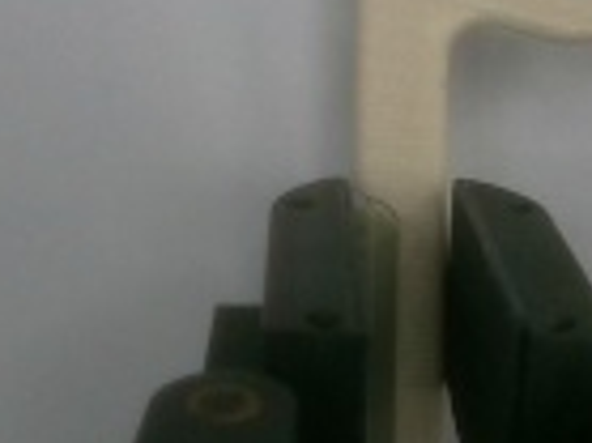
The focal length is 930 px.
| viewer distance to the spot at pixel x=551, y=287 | 8 cm. |
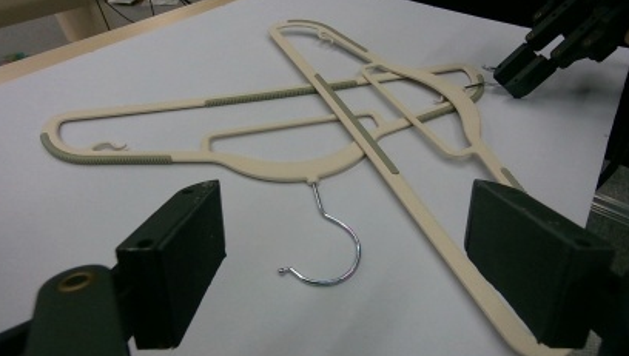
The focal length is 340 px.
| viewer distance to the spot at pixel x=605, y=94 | 34 cm. |
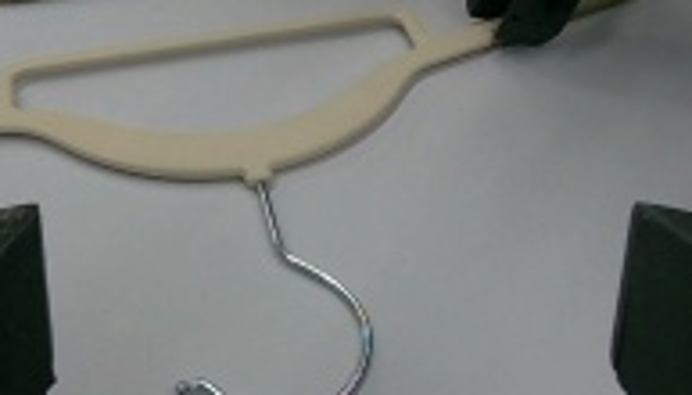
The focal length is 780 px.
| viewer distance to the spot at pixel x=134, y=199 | 23 cm. |
